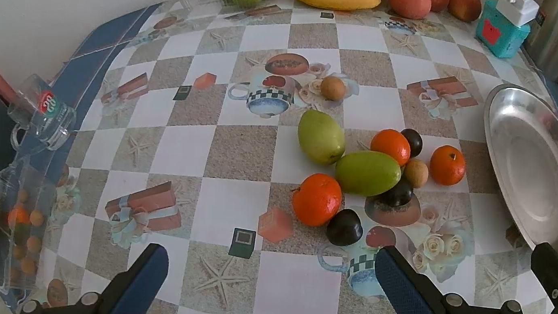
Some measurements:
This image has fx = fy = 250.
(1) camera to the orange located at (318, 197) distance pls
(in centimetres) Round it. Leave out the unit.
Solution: 17
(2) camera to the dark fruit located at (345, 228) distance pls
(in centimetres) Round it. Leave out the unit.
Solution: 17
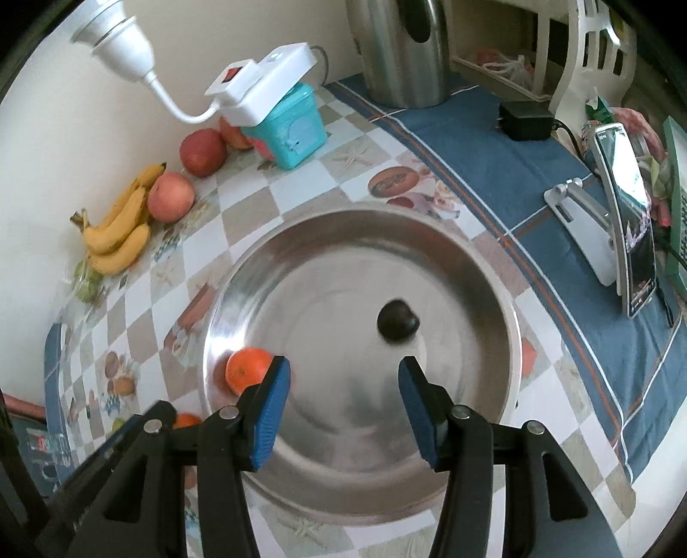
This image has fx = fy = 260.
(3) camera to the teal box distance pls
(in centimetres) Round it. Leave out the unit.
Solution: 23
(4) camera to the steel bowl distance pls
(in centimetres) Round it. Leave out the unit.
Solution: 21
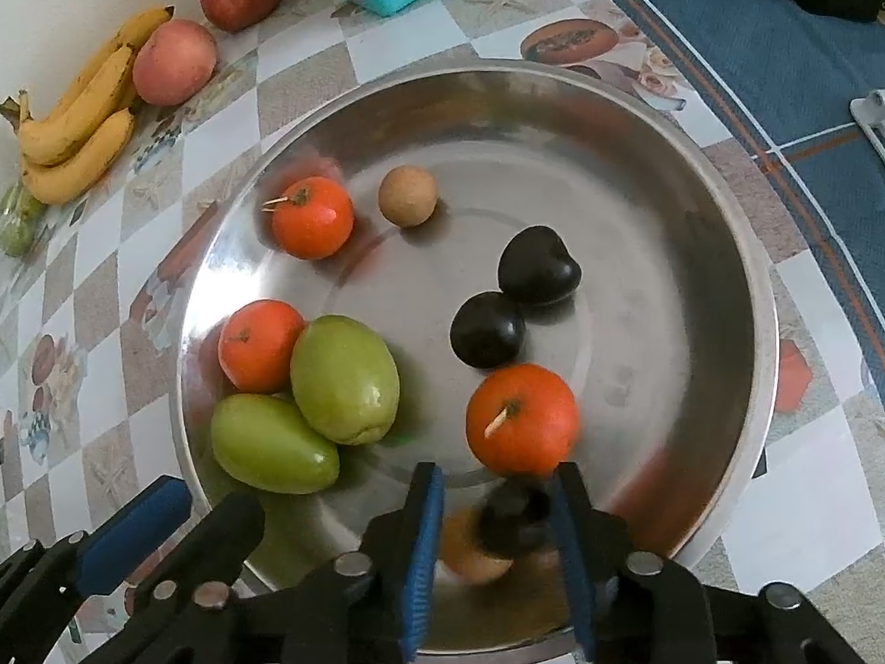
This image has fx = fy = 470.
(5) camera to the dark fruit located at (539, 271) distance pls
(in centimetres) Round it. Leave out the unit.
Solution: 15
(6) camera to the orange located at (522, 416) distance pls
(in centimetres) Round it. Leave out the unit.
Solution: 14
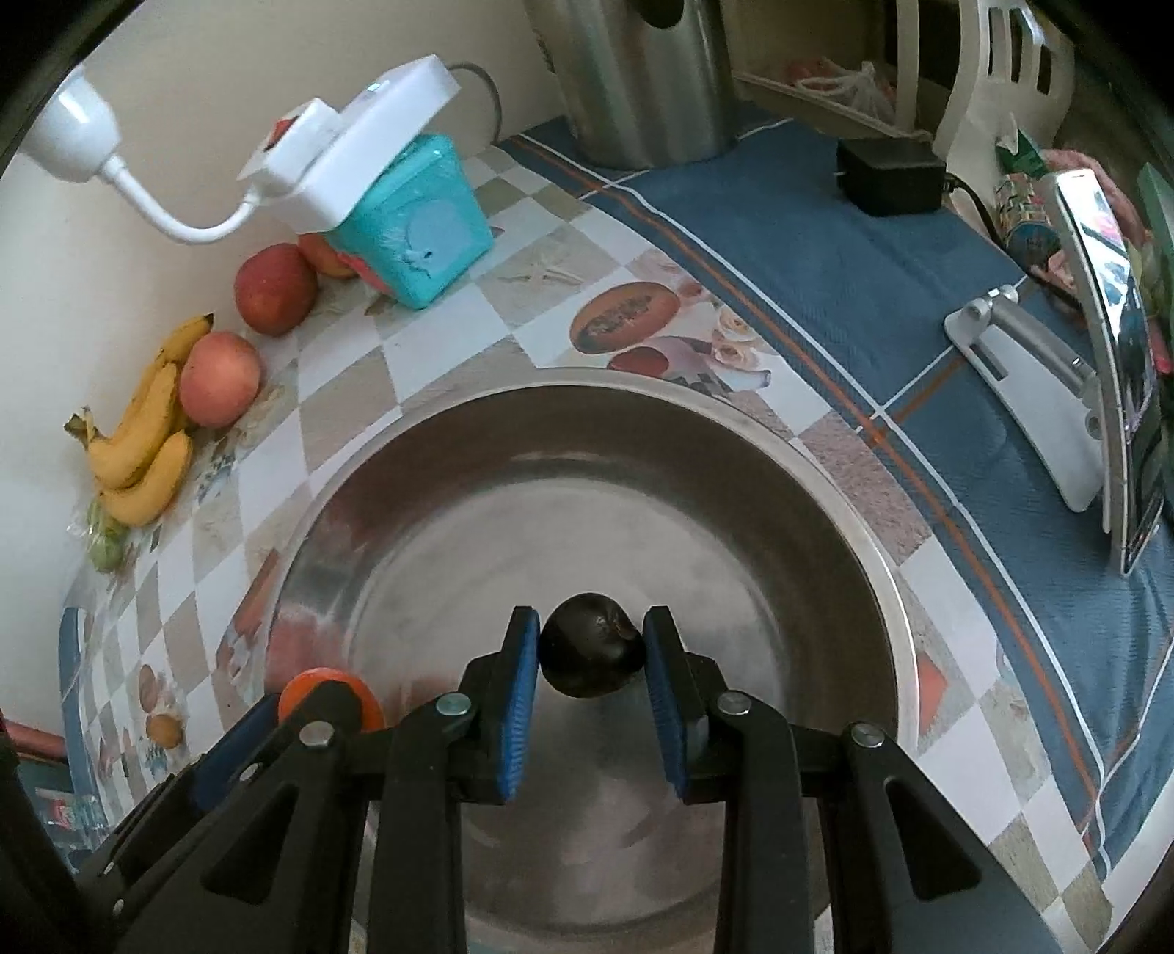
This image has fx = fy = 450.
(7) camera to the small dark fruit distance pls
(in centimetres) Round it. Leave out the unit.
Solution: 11
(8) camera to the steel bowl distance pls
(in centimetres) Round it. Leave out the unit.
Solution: 16
